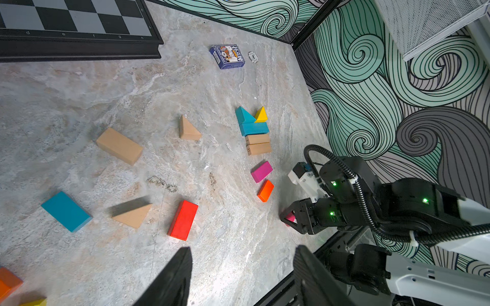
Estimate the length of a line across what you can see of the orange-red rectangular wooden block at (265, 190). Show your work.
Actual size ≈ 5.2 cm
Edges: (261, 200), (270, 181)
Apparent size = √((270 − 261)² + (200 − 181)²) = 21 px
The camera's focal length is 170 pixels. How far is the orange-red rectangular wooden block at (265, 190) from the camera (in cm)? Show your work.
Distance = focal length × actual size / apparent size = 170 × 5.2 / 21 = 42.1 cm
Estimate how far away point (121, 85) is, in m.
0.34
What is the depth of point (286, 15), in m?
0.65
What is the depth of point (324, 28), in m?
0.68
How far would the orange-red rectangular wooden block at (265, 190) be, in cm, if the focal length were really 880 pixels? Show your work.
Distance = focal length × actual size / apparent size = 880 × 5.2 / 21 = 217.9 cm
